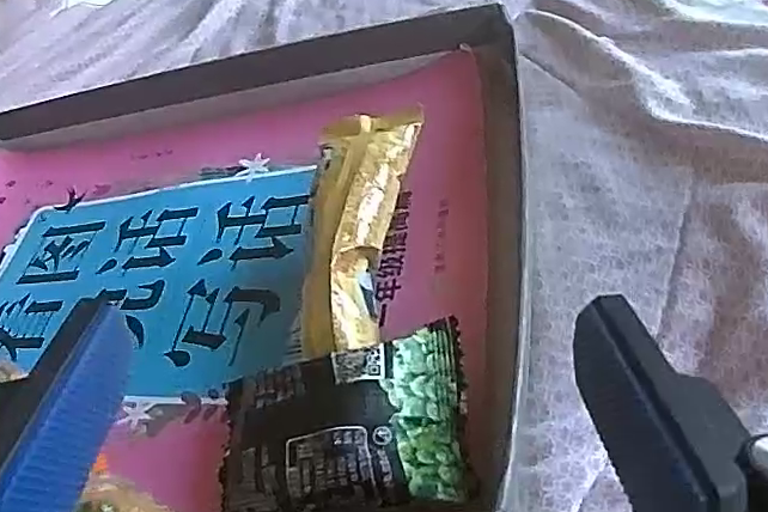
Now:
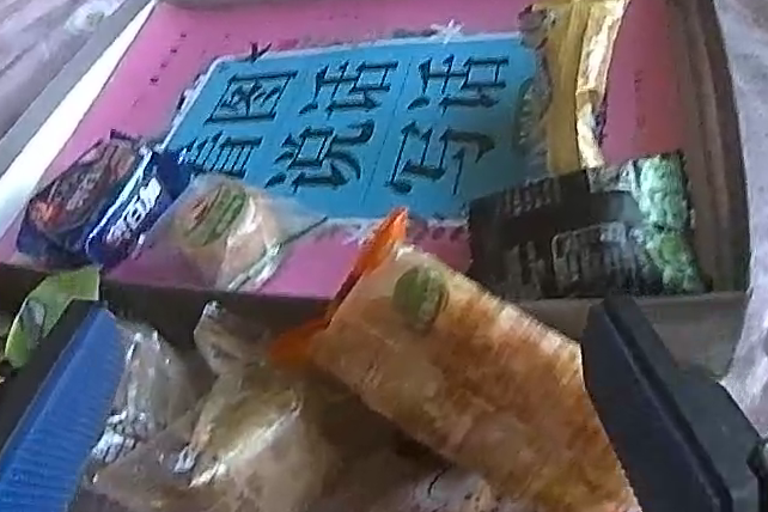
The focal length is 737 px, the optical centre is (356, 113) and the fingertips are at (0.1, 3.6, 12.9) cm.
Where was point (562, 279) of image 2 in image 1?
[294, 490]
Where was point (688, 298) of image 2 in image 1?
out of view
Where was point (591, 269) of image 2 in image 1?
[324, 480]
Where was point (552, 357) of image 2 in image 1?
out of view
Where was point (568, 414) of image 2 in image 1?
out of view
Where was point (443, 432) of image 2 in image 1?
out of view
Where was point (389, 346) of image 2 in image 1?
out of view
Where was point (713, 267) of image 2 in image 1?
[485, 462]
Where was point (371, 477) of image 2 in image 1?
out of view
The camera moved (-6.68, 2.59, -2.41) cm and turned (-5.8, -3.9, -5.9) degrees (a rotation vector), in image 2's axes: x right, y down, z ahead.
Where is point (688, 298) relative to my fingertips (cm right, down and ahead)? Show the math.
Match in image 1: out of view, so can't triangulate
Estimated depth ≈ 16.4 cm
Right of the camera ≈ 8.2 cm
Down from the camera ≈ 4.6 cm
From the fingertips = (right, down, depth) - fingertips = (8.2, 4.6, 16.4) - (0.1, 3.6, 12.9) = (8.1, 1.0, 3.5) cm
Is that point where the fingertips would close? no
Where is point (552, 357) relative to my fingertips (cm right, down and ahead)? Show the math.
Match in image 1: out of view, so can't triangulate
Estimated depth ≈ 15.1 cm
Right of the camera ≈ 4.3 cm
Down from the camera ≈ 5.3 cm
From the fingertips = (right, down, depth) - fingertips = (4.3, 5.3, 15.1) - (0.1, 3.6, 12.9) = (4.2, 1.7, 2.2) cm
Is that point where the fingertips would close? no
